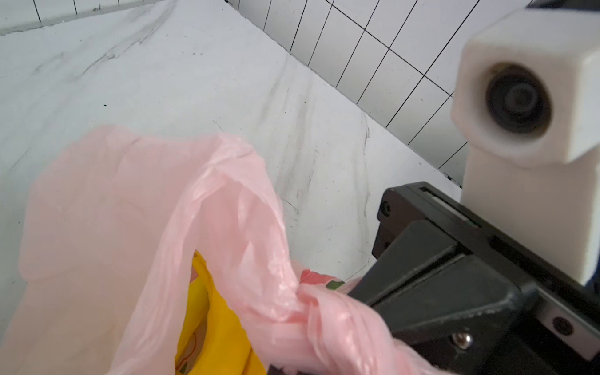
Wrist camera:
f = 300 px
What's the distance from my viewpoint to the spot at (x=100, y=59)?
Somewhere near 16.4 inches.
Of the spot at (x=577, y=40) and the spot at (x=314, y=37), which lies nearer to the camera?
The spot at (x=577, y=40) is nearer the lens.
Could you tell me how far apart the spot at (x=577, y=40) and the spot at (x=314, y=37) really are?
The distance is about 25.2 inches.
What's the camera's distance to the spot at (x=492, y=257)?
About 4.5 inches.
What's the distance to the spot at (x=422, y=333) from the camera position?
Roughly 3.8 inches from the viewpoint.
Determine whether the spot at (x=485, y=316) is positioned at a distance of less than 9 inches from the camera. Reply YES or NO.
YES
